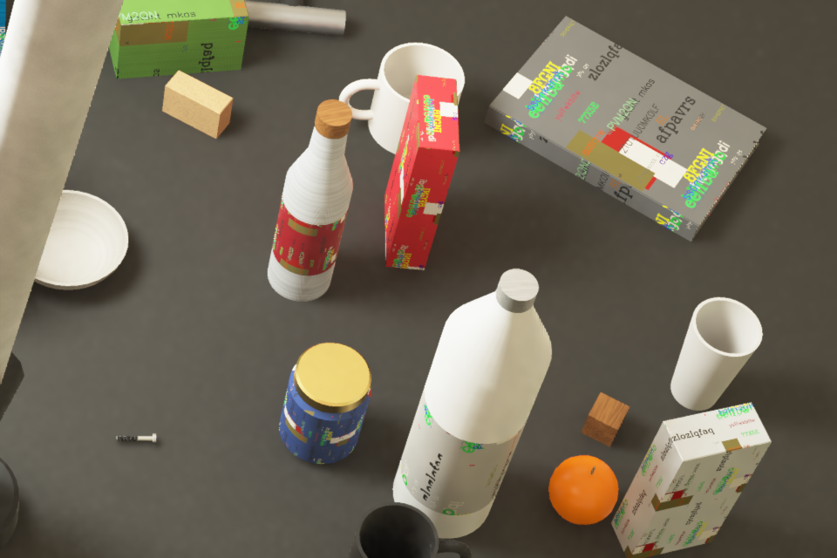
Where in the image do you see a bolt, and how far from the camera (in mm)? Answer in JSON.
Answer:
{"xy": [138, 438], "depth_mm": 1692}

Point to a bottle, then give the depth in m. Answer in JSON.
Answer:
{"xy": [313, 209], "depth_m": 1.714}

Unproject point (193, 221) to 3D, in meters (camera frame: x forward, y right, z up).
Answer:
(1.855, -0.213, 0.055)

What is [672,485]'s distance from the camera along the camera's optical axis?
63.51 inches

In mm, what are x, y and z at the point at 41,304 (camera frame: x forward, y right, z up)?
(1766, -341, -23)

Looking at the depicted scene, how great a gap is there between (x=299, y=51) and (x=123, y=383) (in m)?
0.451

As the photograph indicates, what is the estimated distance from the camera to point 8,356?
4.636ft

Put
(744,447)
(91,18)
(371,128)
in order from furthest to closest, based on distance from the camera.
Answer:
(371,128) > (744,447) > (91,18)

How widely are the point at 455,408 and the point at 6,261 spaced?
1.358ft

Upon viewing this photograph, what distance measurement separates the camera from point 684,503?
1.652 meters

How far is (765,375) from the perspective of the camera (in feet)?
6.123

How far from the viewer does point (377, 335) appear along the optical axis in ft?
5.948

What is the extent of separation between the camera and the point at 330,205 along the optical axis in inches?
67.44

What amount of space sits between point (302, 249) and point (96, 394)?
0.732 ft

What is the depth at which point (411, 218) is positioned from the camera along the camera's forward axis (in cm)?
180.5

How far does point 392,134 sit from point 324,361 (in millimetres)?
345

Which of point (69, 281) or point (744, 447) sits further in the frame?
point (69, 281)

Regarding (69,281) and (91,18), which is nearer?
(91,18)

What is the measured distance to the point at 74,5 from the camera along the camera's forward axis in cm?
108.3
